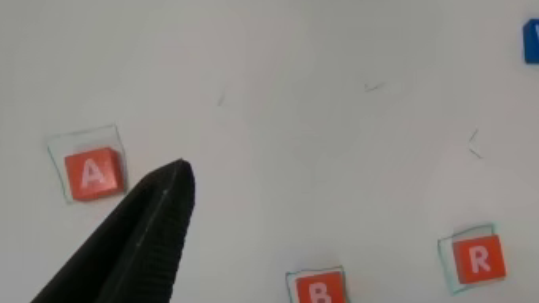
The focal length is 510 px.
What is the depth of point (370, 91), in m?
0.373
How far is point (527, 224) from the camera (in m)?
0.371
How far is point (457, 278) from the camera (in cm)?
36.1
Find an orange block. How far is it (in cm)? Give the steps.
Pixel: (92, 167)
Opposite edges: (68, 180), (120, 168)
Apparent size = √((120 − 68)² + (180 − 168)²) = 53 px
Physical size ≈ 3.4 cm
Distance = focal length × physical size ÷ apparent size = 510 × 3.4 ÷ 53 = 32.7 cm
